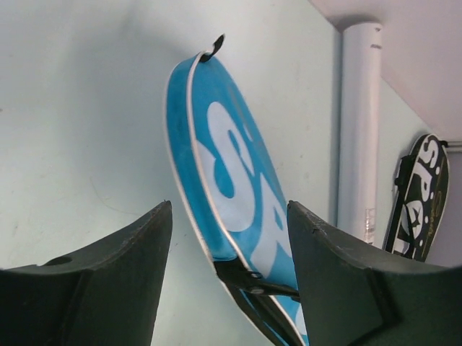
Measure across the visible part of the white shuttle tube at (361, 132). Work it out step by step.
Real size ~ 6.3 cm
Edge pixels: (340, 131), (378, 133)
Size in pixels = sqrt((378 - 340)**2 + (133 - 131)**2) = 38 px
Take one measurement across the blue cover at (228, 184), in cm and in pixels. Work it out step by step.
Real size ~ 17.6 cm
Edge pixels: (183, 62), (261, 273)
Size in pixels = sqrt((261 - 183)**2 + (273 - 62)**2) = 225 px
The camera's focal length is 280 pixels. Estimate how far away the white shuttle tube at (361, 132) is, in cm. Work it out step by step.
Depth = focal length * real size / size in pixels = 280 * 6.3 / 38 = 46.4 cm
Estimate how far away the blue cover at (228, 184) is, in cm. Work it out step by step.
Depth = focal length * real size / size in pixels = 280 * 17.6 / 225 = 21.9 cm
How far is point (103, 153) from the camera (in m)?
0.29
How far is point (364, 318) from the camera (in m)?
0.07
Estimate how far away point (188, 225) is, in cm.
35.8
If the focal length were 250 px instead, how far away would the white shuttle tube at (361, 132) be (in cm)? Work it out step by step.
Depth = focal length * real size / size in pixels = 250 * 6.3 / 38 = 41.4 cm
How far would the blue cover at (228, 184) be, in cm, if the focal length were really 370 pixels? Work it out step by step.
Depth = focal length * real size / size in pixels = 370 * 17.6 / 225 = 28.9 cm
